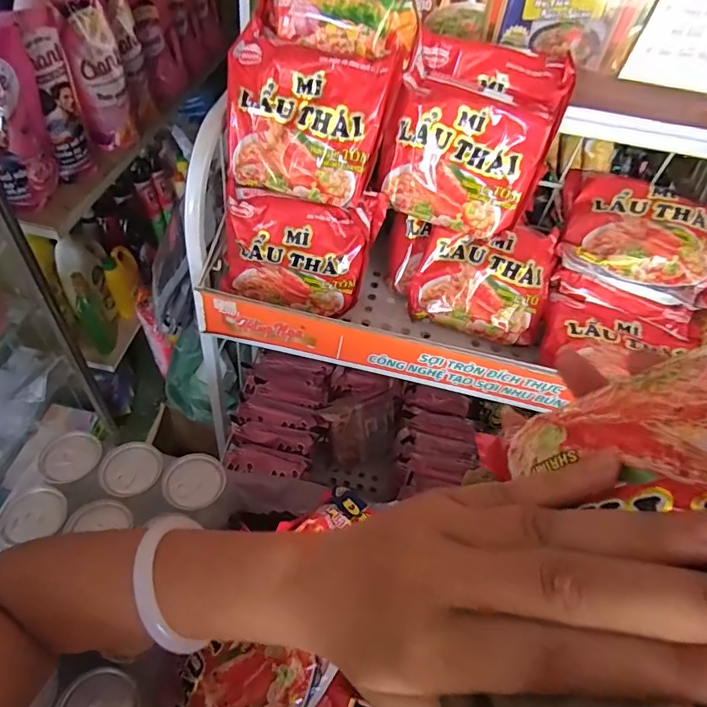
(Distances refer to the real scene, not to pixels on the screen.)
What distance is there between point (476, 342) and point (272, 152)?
0.850 feet

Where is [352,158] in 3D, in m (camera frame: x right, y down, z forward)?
(-0.003, -0.158, 0.419)

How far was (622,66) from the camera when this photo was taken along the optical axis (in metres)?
0.451

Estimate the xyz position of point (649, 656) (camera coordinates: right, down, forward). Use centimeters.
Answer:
(7.0, 7.3, 11.7)

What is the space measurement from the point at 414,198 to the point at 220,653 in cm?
40.2

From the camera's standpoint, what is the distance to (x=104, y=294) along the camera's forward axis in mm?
1580

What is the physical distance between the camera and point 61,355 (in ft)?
4.198

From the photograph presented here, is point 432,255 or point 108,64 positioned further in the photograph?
point 108,64

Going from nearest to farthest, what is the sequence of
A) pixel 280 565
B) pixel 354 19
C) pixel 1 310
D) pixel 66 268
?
pixel 280 565 → pixel 354 19 → pixel 1 310 → pixel 66 268

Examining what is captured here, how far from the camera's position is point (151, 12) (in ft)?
5.131

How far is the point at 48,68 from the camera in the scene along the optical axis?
3.789 ft

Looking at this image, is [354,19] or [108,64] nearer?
[354,19]

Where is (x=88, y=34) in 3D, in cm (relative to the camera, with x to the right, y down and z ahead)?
(-70.0, -83.1, 130.3)

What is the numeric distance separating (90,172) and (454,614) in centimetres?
151.3

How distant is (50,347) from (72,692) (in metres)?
1.168

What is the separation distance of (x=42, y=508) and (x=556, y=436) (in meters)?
0.386

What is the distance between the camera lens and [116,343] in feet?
5.173

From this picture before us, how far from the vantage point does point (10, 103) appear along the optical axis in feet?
3.392

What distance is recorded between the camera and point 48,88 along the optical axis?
1.156 metres

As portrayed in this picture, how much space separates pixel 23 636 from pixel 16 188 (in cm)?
120.1

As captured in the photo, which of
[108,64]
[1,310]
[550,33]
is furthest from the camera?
[108,64]

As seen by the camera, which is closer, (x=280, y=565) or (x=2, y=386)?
(x=280, y=565)

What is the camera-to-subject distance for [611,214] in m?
0.502
